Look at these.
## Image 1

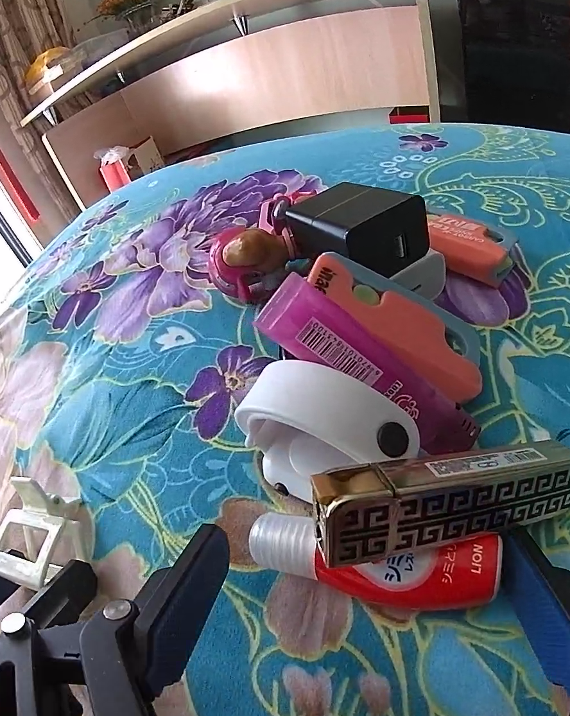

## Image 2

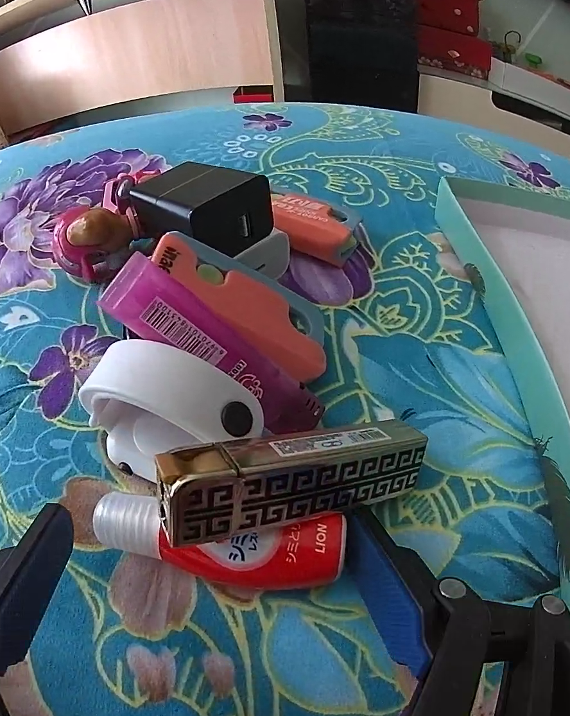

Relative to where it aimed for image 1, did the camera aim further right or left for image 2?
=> right
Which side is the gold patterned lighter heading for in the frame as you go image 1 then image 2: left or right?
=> left
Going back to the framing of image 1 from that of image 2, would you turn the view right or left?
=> left
